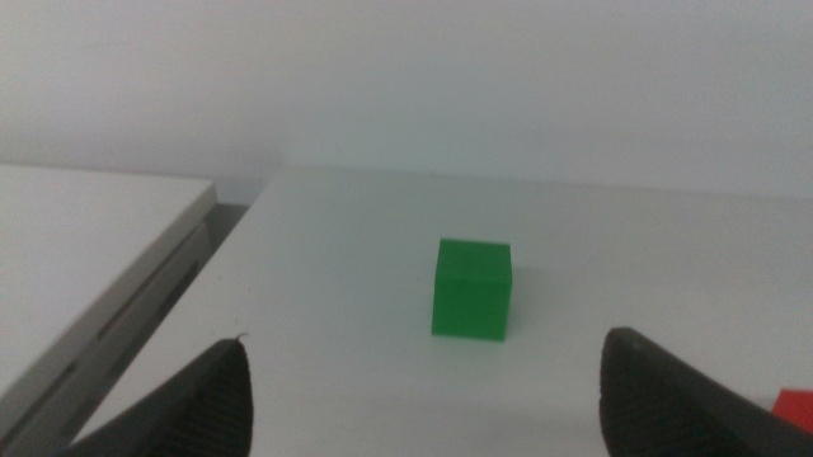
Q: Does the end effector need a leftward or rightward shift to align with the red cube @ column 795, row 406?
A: Right, judging by the image.
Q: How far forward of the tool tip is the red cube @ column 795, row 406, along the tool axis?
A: That'd be 120 millimetres.
